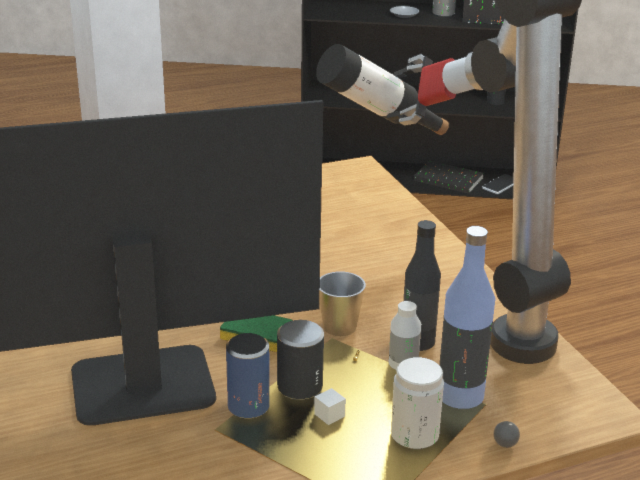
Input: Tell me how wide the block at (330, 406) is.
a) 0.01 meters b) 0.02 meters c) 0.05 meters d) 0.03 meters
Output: c)
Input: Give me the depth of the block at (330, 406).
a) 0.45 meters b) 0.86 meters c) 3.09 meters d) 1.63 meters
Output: d)
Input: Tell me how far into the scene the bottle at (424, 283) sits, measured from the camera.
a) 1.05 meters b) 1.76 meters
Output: b)
